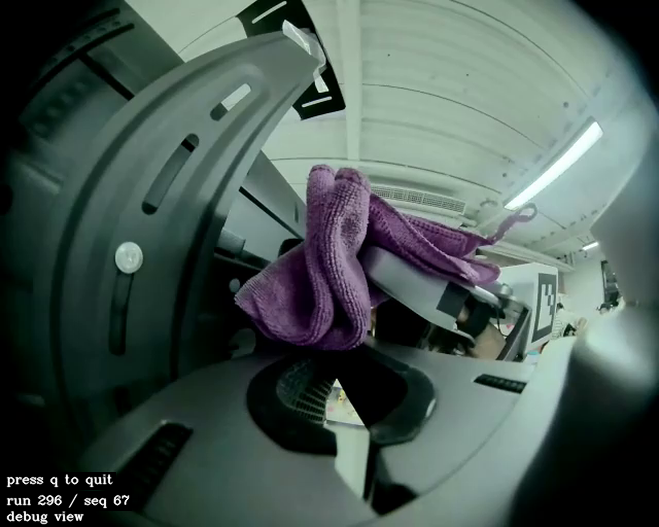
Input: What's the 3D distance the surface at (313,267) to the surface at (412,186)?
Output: 211.9 centimeters
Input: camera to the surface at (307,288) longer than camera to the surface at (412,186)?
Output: no
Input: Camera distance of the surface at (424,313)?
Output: 8.1 centimeters
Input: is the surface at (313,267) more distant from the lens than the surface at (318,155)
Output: no
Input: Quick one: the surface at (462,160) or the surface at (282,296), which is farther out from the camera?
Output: the surface at (462,160)
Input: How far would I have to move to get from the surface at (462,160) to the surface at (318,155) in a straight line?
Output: 153.3 centimeters
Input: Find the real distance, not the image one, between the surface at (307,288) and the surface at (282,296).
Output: 1.5 centimeters
